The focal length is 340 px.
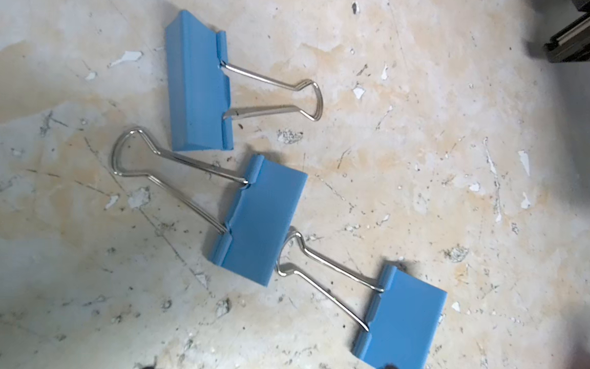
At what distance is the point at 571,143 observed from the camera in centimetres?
31.1

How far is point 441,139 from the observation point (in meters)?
0.231

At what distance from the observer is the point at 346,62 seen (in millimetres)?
197

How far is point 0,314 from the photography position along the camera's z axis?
0.115 meters

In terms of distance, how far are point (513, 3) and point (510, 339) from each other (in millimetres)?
239

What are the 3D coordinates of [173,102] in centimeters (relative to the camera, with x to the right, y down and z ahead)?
(-5.1, -3.2, 14.1)

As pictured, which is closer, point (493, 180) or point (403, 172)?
point (403, 172)

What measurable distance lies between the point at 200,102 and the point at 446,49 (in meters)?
0.181

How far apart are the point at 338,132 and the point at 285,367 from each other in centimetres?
11.7

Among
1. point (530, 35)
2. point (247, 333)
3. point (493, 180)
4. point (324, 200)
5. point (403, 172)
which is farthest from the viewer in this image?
point (530, 35)

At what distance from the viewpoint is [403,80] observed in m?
0.218

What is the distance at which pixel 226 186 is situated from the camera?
159mm

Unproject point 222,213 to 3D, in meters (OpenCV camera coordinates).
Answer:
(-0.034, 0.013, 0.156)

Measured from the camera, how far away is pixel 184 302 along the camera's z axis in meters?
0.146

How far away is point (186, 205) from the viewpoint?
149 millimetres

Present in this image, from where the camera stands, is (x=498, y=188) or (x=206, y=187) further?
(x=498, y=188)

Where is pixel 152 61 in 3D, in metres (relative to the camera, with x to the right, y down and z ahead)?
(-0.062, -0.050, 0.146)

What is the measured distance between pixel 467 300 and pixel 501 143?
0.363 feet

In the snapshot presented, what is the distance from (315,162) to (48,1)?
0.432 ft

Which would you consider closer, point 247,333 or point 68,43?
point 68,43

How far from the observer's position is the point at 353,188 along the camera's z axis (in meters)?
0.194

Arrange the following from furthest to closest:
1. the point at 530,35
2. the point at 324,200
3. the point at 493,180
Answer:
the point at 530,35 → the point at 493,180 → the point at 324,200

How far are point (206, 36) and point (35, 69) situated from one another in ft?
0.219
